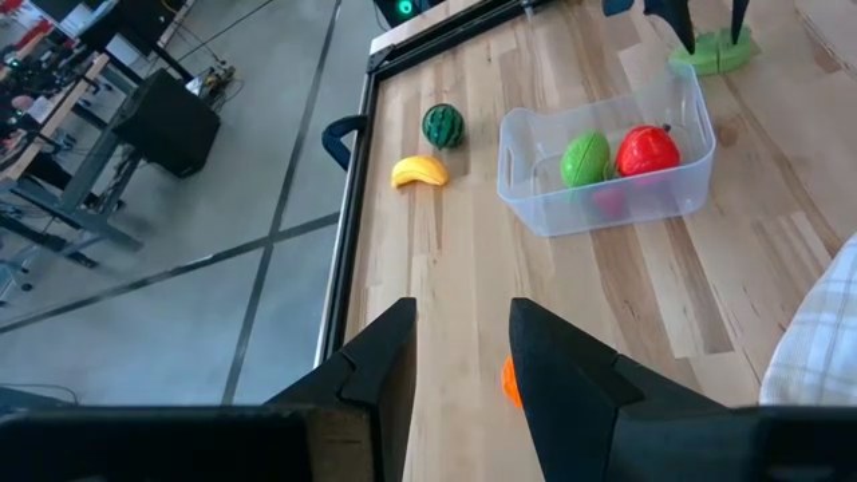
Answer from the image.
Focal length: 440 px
Do you know how wide the watermelon is? Tell me briefly.

Width-wise, the watermelon comes in at 0.059 meters.

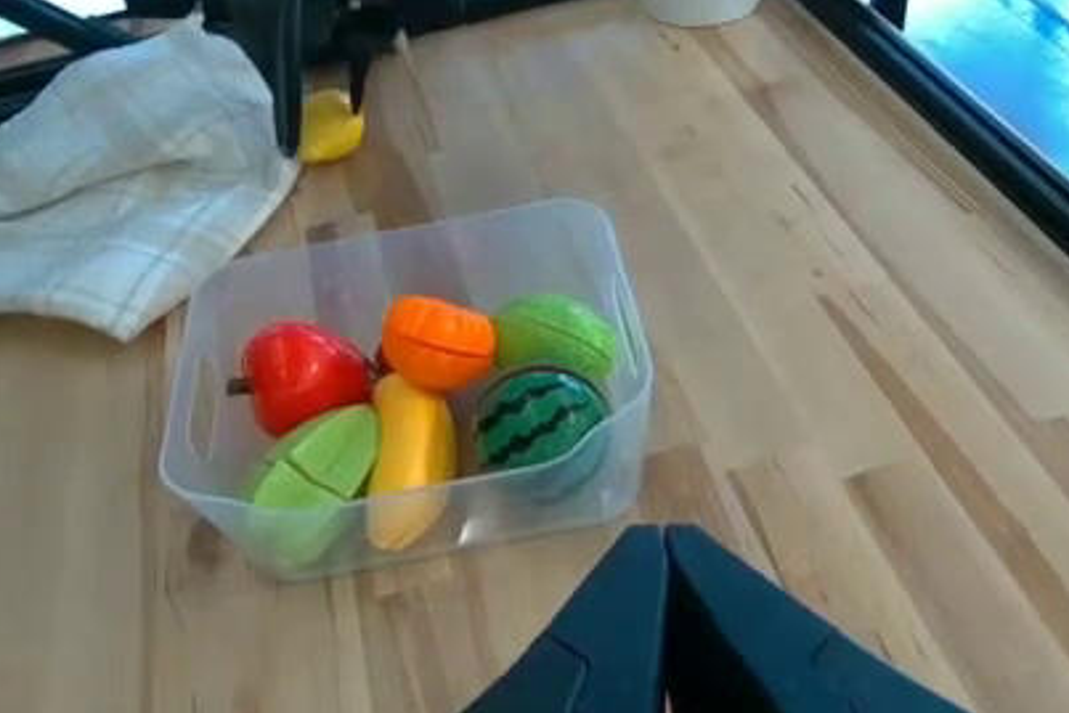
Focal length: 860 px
Do you know how wide the yellow banana at (417, 422) is? Tell me briefly.

Width-wise, the yellow banana at (417, 422) comes in at 0.032 meters.

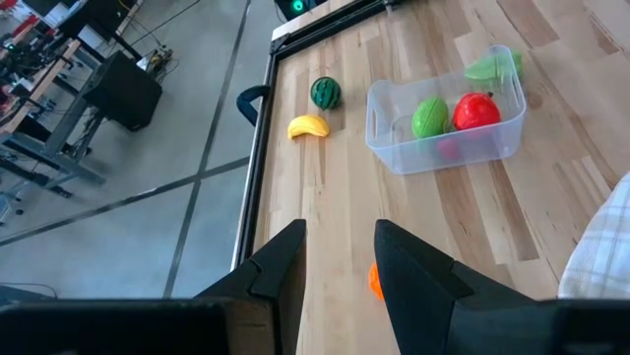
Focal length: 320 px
Do you know how wide the dark green toy is? Tell me briefly.

Width-wise, the dark green toy comes in at 0.059 meters.

